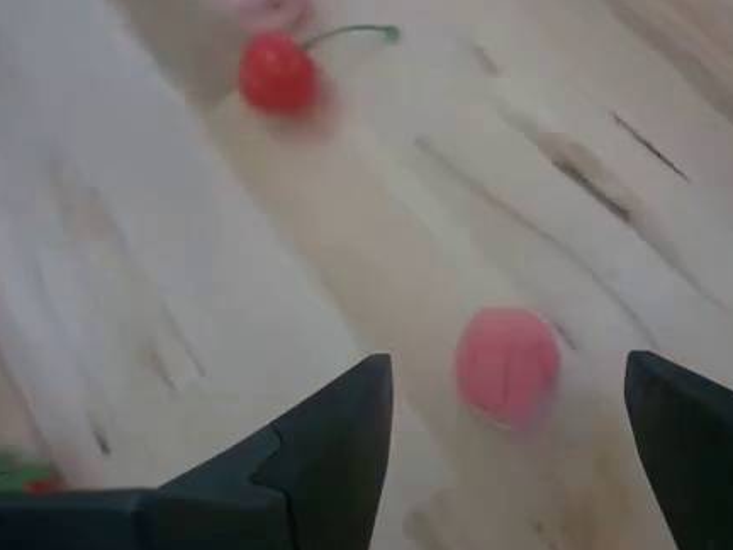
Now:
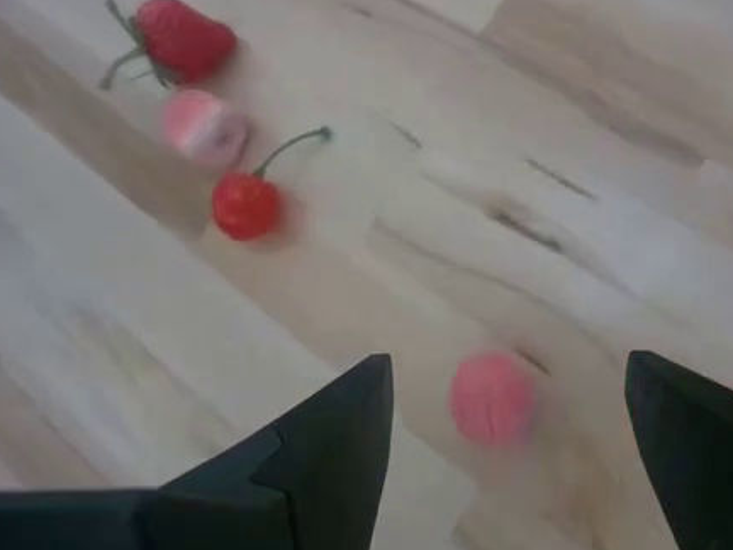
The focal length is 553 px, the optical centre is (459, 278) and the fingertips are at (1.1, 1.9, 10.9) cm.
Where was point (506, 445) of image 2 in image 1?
[512, 419]
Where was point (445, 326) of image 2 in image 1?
[470, 271]
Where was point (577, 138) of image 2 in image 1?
[676, 106]
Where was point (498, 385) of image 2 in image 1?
[517, 349]
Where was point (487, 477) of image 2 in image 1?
[476, 457]
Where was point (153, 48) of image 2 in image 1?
out of view
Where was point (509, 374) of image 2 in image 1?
[534, 339]
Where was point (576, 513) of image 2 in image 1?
[569, 524]
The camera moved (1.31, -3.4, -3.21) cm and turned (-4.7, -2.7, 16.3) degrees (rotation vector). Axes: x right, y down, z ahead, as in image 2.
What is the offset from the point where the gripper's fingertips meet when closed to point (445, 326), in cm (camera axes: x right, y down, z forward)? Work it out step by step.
In image 1: (470, 271)
Lens distortion: small
Without the rotation = (470, 271) rotated by (4.7, 2.7, -16.3) degrees = (487, 219)
Disparity in y = 219 - 326 = -107 px
Pixels from centre = 219 - 278 = -59 px
Depth = (focal length × move down - pixels from centre × move ahead) / disparity = (553 × (-3.4) - (-59) × (-3.21)) / (-107) = (-1880.2 - 189.39) / (-107) = -2069.59 / (-107) = 19.3 cm
Right of the camera = (x - centre x) × depth / focal length = (445 - 459) × 19.3 / 553 = -0.5 cm
Down from the camera = (y - centre y) × depth / focal length = (326 - 278) × 19.3 / 553 = 1.7 cm
Offset = (right, down, depth) - fingertips = (-0.5, 1.7, 19.3) - (1.1, 1.9, 10.9) = (-1.6, -0.2, 8.4) cm
If I closed now, would that point be between the fingertips? no
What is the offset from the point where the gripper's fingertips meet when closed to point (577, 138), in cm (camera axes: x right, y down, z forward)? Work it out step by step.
In image 1: (676, 106)
Lens distortion: small
Without the rotation = (676, 106) rotated by (4.7, 2.7, -16.3) degrees = (647, -10)
Disparity in y = -10 - 138 = -148 px
Pixels from centre = -10 - 278 = -288 px
Depth = (focal length × move down - pixels from centre × move ahead) / disparity = (553 × (-3.4) - (-288) × (-3.21)) / (-148) = (-1880.2 - 924.48) / (-148) = -2804.68 / (-148) = 19.0 cm
Right of the camera = (x - centre x) × depth / focal length = (577 - 459) × 19.0 / 553 = 4.1 cm
Down from the camera = (y - centre y) × depth / focal length = (138 - 278) × 19.0 / 553 = -4.8 cm
Offset = (right, down, depth) - fingertips = (4.1, -4.8, 19.0) - (1.1, 1.9, 10.9) = (3.0, -6.7, 8.1) cm
If I closed now, would that point be between the fingertips? no
